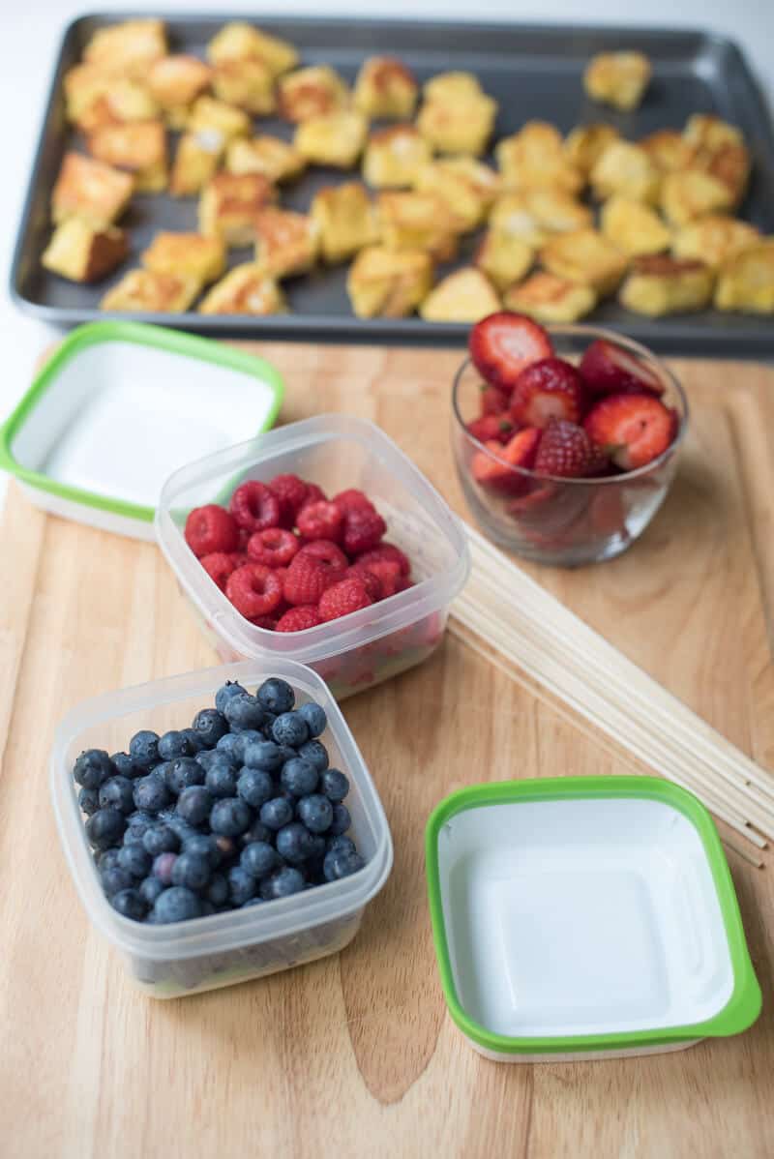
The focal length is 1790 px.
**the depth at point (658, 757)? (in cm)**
around 72.8 centimetres

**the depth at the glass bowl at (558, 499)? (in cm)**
around 74.9 centimetres

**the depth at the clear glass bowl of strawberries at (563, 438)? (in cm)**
around 73.8 centimetres

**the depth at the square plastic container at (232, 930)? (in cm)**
around 61.3 centimetres

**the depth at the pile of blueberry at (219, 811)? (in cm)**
around 62.6 centimetres

